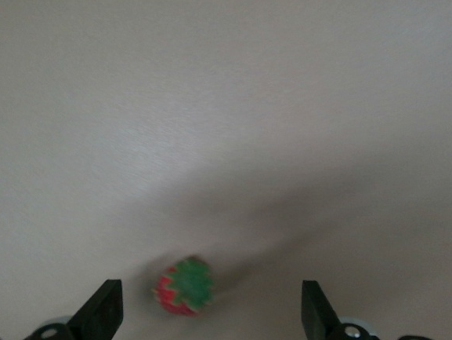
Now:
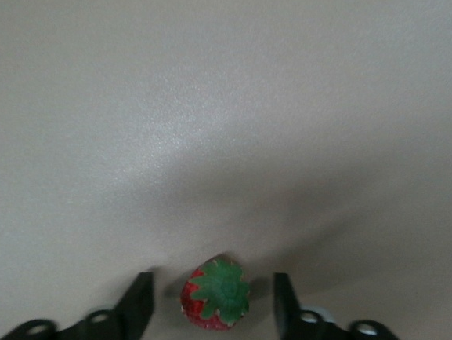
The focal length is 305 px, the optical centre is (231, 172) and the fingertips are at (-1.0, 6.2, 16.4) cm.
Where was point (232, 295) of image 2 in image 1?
[197, 288]
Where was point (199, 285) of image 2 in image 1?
[172, 278]
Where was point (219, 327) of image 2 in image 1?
[188, 313]
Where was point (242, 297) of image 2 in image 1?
[205, 290]
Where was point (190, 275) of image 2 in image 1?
[166, 270]
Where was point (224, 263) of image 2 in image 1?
[194, 262]
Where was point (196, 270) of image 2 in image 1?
[171, 267]
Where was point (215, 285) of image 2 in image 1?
[185, 279]
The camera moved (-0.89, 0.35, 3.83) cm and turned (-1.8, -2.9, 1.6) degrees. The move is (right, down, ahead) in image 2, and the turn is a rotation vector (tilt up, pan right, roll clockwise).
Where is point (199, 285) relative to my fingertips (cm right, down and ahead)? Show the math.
In image 1: (172, 278)
Lens distortion: small
Corrected for the turn = (172, 278) rotated by (1.8, 2.9, -1.6) degrees = (191, 268)
Parallax in y = 268 - 285 = -17 px
Pixels from centre = 268 - 172 = 96 px
Depth = (focal length × move down - pixels from centre × move ahead) / parallax = (305 × 0.35 - 96 × 3.83) / (-17) = (106.75 - 367.68) / (-17) = -260.93 / (-17) = 15.3 cm
Right of the camera = (x - centre x) × depth / focal length = (199 - 231) × 15.3 / 305 = -1.6 cm
Down from the camera = (y - centre y) × depth / focal length = (285 - 172) × 15.3 / 305 = 5.7 cm
From the fingertips = (right, down, depth) - fingertips = (-1.6, 5.7, 15.3) - (-1.0, 6.2, 16.4) = (-0.6, -0.5, -1.1) cm
Would closing now pinch that exact spot? yes
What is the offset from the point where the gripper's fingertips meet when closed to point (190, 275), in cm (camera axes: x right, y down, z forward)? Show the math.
In image 1: (166, 270)
Lens distortion: small
Corrected for the turn = (166, 270) rotated by (1.8, 2.9, -1.6) degrees = (185, 260)
Parallax in y = 260 - 275 = -15 px
Pixels from centre = 260 - 172 = 88 px
Depth = (focal length × move down - pixels from centre × move ahead) / parallax = (305 × 0.35 - 88 × 3.83) / (-15) = (106.75 - 337.04) / (-15) = -230.29 / (-15) = 15.4 cm
Right of the camera = (x - centre x) × depth / focal length = (190 - 231) × 15.4 / 305 = -2.1 cm
Down from the camera = (y - centre y) × depth / focal length = (275 - 172) × 15.4 / 305 = 5.2 cm
From the fingertips = (right, down, depth) - fingertips = (-2.1, 5.2, 15.4) - (-1.0, 6.2, 16.4) = (-1.1, -1.0, -1.0) cm
Would closing now pinch that exact spot? maybe
